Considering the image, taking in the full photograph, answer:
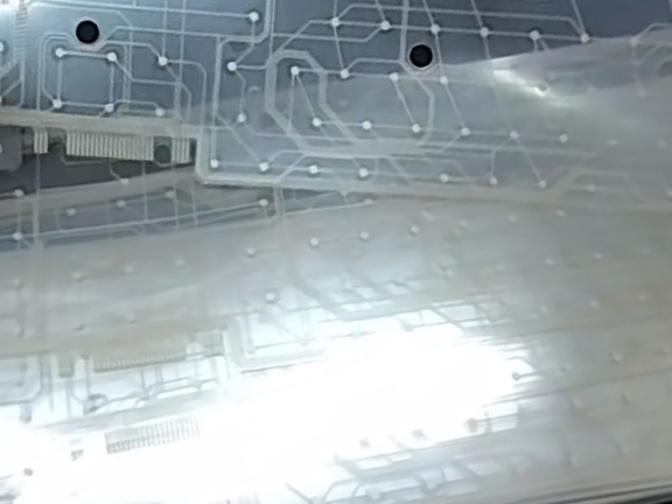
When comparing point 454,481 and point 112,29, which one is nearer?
point 454,481

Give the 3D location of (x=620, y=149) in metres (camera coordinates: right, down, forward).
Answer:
(0.107, -0.039, 0.309)

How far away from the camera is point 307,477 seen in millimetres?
259

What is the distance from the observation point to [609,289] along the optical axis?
0.979 feet

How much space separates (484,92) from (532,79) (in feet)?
0.074

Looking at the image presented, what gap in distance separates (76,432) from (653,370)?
201 mm

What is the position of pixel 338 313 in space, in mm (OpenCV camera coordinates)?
(1, 22, 283)

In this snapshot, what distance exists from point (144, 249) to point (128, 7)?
90 mm

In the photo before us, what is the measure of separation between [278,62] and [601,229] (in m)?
0.137

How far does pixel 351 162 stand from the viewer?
301 millimetres

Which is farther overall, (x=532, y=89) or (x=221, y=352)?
(x=532, y=89)

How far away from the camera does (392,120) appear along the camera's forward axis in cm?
30.4

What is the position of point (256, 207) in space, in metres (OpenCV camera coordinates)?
(-0.030, -0.017, 0.298)

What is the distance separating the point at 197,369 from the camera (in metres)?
0.274

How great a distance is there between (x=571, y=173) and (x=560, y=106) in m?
0.026

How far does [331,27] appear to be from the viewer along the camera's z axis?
0.988 ft

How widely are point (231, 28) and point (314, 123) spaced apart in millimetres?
47

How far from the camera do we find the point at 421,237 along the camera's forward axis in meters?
0.297

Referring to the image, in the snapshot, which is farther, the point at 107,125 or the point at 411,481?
the point at 107,125

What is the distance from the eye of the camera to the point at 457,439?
0.269m

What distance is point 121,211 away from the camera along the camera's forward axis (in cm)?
29.9
